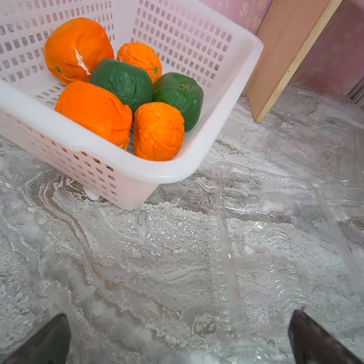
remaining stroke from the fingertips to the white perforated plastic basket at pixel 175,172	6.9 centimetres
